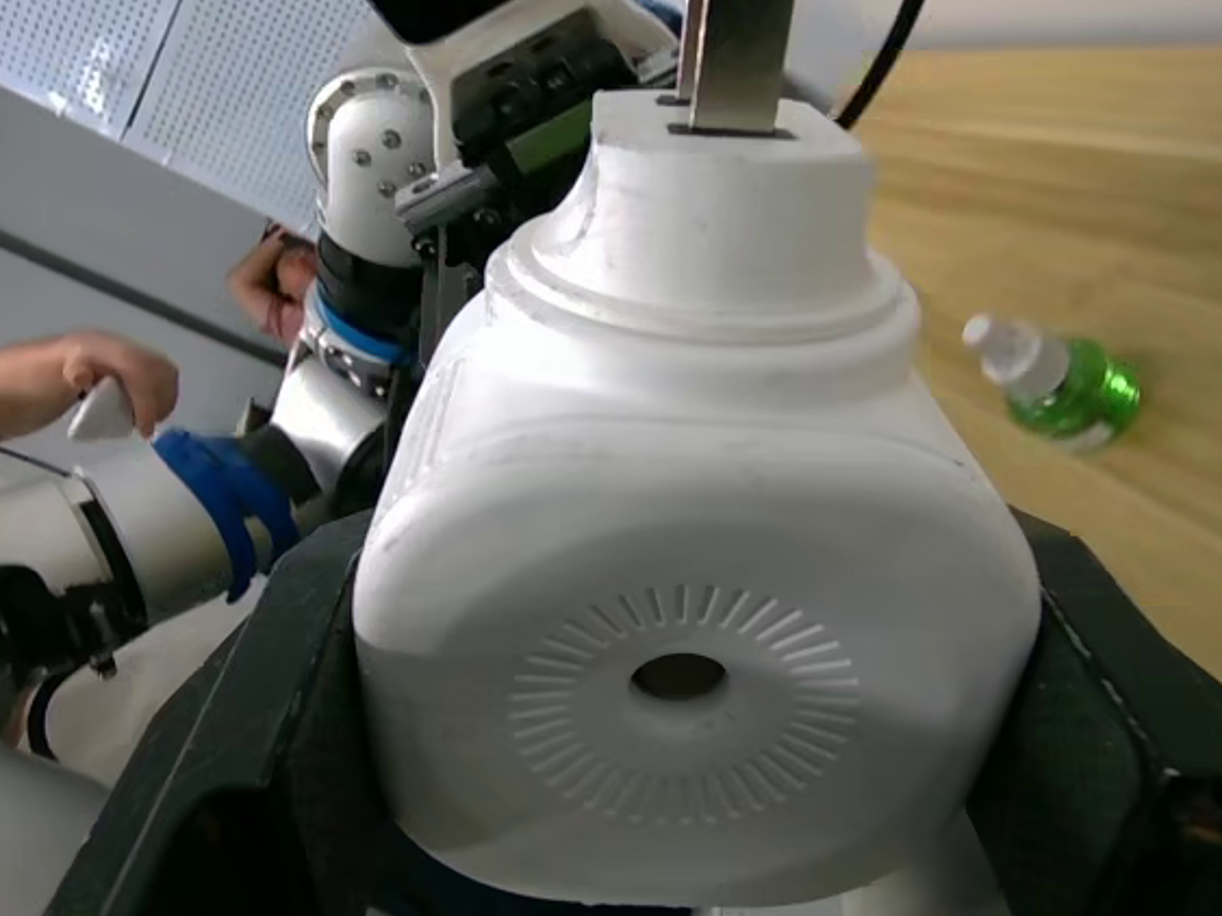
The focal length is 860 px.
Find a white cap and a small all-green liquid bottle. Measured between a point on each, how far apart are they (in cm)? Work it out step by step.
White cap: pixel (1025, 361), depth ≈ 33.2 cm
Small all-green liquid bottle: pixel (1068, 393), depth ≈ 33.6 cm
Offset in the image plane ≈ 2.3 cm
Depth offset = 33.6 − 33.2 = 0.4 cm
Total distance = √(offset in the image plane² + depth offset²) = √(2.3² + 0.4²) = 2.3 cm
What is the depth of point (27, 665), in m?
0.284
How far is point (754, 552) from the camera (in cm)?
6.3
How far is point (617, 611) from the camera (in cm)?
6.6
